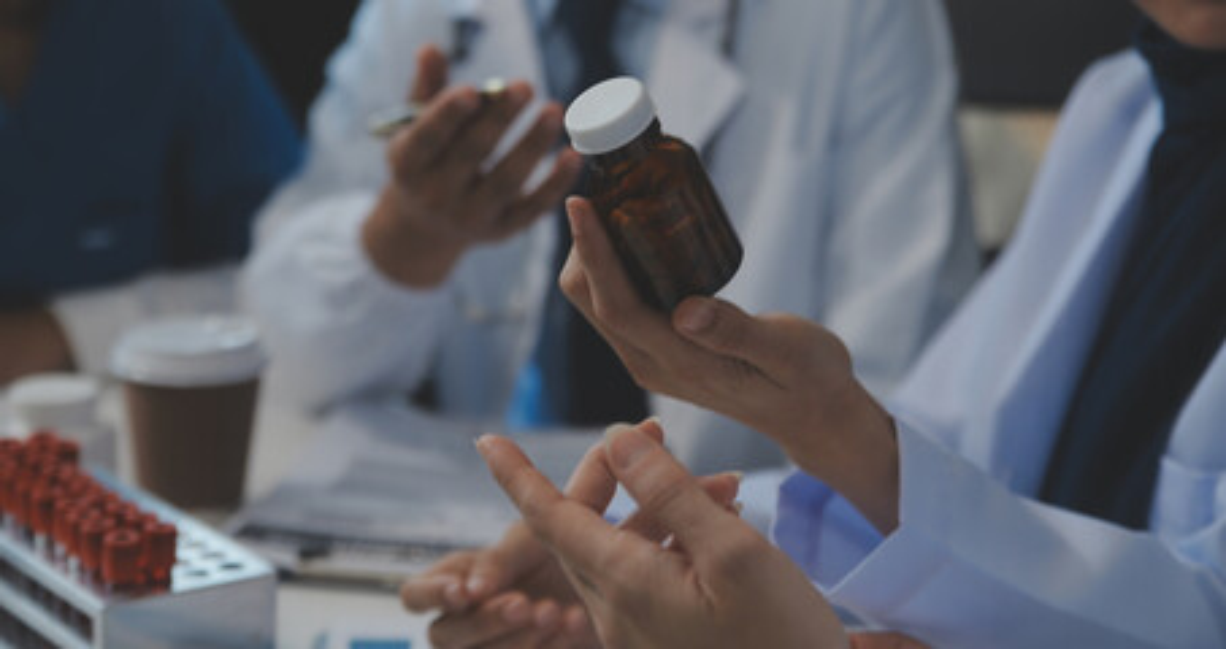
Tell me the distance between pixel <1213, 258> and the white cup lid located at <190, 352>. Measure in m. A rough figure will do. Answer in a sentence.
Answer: Measured in 3D, the distance from pixel <1213, 258> to the white cup lid located at <190, 352> is 0.6 m.
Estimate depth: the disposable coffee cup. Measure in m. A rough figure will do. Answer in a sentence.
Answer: In this image, the depth of the disposable coffee cup is roughly 1.2 m.
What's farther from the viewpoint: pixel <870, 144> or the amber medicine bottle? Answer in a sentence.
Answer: Of the two, pixel <870, 144> and the amber medicine bottle, the farther is pixel <870, 144>.
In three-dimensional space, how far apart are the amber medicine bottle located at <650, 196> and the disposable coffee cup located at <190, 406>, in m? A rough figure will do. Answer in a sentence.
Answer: The direct distance between the amber medicine bottle located at <650, 196> and the disposable coffee cup located at <190, 406> works out to 0.4 m.
